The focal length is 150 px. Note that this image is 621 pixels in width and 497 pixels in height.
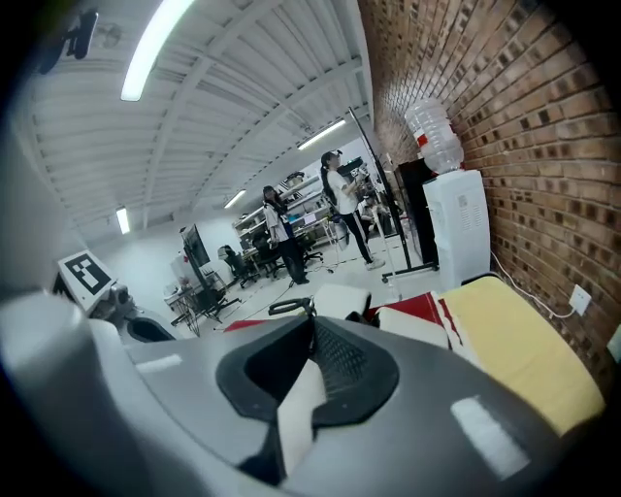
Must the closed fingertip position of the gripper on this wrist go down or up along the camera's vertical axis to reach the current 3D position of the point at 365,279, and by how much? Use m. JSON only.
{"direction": "down", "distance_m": 0.370}

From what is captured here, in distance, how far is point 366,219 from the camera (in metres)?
2.984

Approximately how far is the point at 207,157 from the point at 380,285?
12.226 ft

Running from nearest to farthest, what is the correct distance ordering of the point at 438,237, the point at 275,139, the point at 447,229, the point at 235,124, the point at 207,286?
1. the point at 447,229
2. the point at 438,237
3. the point at 235,124
4. the point at 207,286
5. the point at 275,139

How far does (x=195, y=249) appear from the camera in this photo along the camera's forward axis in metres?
2.252

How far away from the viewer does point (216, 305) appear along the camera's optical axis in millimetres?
2445

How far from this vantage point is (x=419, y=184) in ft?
3.611

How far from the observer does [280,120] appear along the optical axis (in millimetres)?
2334

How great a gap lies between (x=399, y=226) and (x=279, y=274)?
9.351 feet

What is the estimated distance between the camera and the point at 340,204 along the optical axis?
5.240 ft

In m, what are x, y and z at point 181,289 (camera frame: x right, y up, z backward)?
(-2.164, -0.745, -1.854)

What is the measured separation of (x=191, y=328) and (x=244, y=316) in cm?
147.7

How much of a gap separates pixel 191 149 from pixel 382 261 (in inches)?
142.42

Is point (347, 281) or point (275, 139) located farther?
point (275, 139)

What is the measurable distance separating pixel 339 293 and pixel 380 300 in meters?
1.263

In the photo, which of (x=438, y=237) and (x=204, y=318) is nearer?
(x=438, y=237)

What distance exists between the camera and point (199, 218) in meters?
4.010

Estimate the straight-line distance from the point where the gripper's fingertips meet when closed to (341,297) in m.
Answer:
0.097

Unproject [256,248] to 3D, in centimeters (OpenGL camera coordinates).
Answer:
(-145.7, -9.2, -356.9)

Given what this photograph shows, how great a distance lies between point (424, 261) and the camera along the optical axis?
1.304 metres

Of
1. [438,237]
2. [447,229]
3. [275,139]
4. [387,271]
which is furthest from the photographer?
[275,139]

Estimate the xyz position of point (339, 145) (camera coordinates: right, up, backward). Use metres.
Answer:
(0.727, 2.862, -3.701)

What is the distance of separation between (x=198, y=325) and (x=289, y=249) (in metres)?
2.412

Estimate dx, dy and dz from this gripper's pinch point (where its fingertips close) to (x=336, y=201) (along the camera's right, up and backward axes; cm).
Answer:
(26.4, 54.7, -152.0)

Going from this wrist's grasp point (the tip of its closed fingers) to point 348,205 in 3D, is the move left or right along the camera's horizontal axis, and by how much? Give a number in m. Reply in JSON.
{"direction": "right", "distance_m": 0.395}

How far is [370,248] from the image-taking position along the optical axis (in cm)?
251.2

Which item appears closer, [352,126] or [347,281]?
[347,281]
